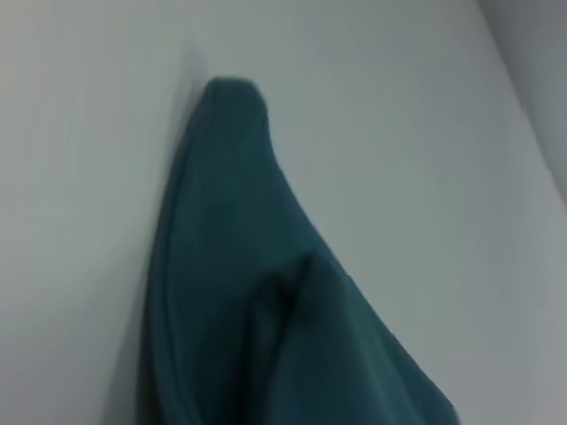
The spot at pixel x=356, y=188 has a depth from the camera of 43.0 cm.
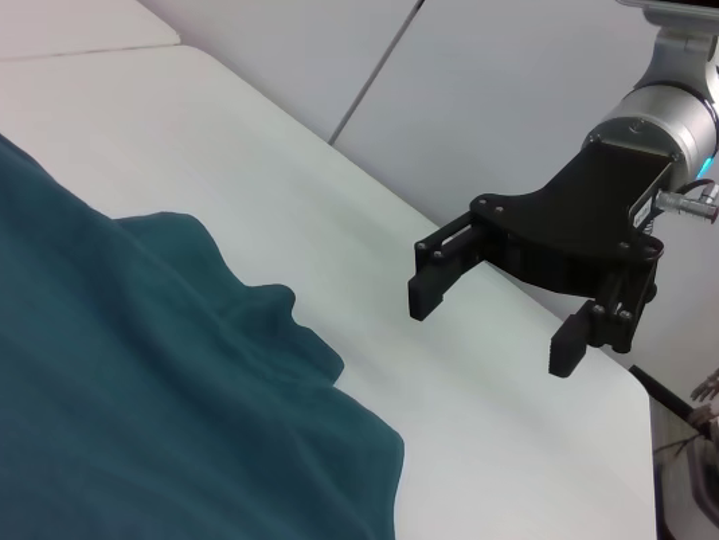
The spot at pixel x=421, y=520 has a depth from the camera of 45.6 cm.
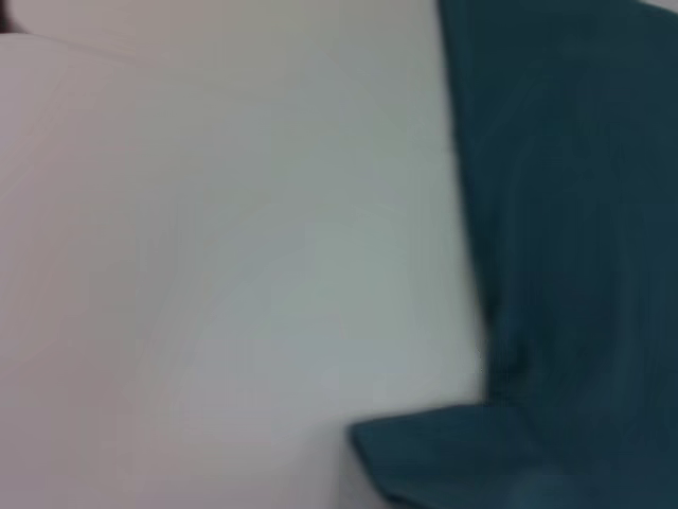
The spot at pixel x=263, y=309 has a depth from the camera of 30.7 cm.
